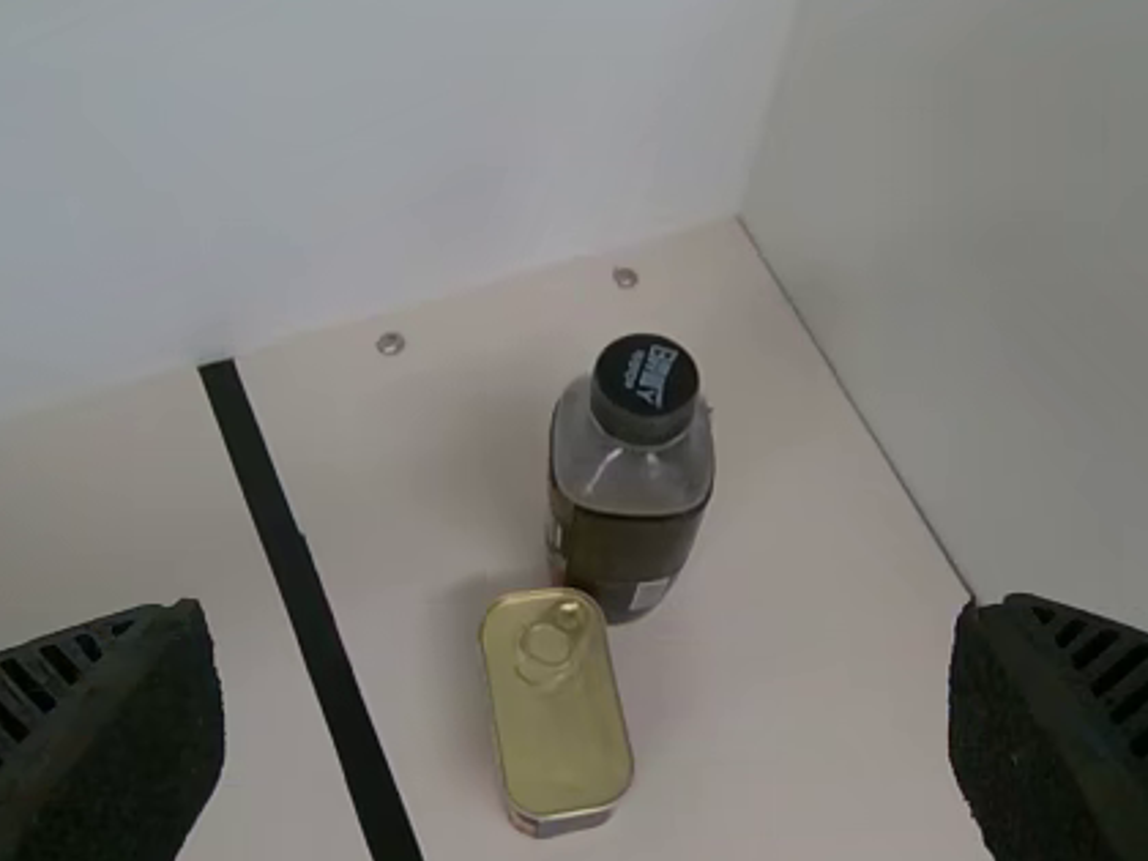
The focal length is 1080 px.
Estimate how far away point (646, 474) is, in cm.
41.1
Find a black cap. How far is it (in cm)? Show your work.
Pixel: (646, 375)
Opposite edges: (634, 440), (654, 338)
Span in the image = sqrt((654 - 634)^2 + (440 - 338)^2) = 104 px
Physical span ≈ 4.0 cm
Distance from the camera = focal length * physical span / span in the image = 1080 * 4.0 / 104 = 41.5 cm
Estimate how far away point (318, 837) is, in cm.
46.3
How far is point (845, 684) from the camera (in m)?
0.528
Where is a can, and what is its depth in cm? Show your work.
Pixel: (567, 763)
Opposite edges: (537, 591), (577, 828)
Span in the image = sqrt((577 - 537)^2 + (828 - 591)^2) = 240 px
Physical span ≈ 10.4 cm
Distance from the camera = focal length * physical span / span in the image = 1080 * 10.4 / 240 = 46.8 cm
